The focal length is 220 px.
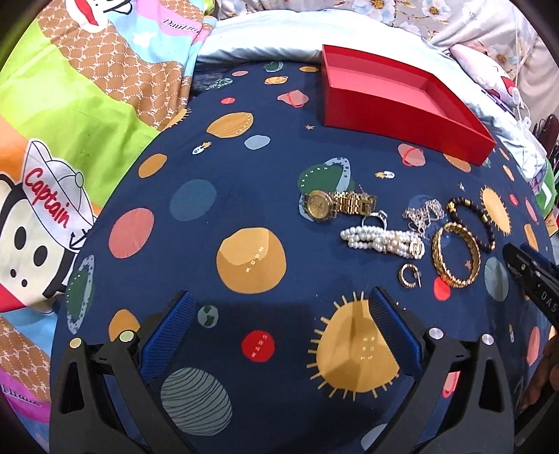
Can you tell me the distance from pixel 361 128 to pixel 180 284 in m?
0.23

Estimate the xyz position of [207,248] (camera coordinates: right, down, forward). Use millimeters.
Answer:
(-50, 15, 143)

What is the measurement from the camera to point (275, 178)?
0.17 m

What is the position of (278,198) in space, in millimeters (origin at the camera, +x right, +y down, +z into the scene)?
(-1, -22, 164)

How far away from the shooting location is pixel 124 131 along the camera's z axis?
22.3 cm

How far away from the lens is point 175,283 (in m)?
0.13

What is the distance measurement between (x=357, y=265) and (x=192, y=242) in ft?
0.38

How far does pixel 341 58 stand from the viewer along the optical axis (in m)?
0.30

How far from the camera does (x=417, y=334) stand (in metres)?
0.06

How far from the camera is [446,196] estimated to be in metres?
0.17

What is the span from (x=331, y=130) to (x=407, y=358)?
214mm

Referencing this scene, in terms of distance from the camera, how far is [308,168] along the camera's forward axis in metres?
0.18

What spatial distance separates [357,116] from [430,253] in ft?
0.50

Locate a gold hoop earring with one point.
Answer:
[409,275]

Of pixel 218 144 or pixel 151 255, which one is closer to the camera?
pixel 151 255

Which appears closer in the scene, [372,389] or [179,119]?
[372,389]

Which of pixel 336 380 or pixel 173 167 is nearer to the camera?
pixel 336 380

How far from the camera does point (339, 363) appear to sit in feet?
0.34
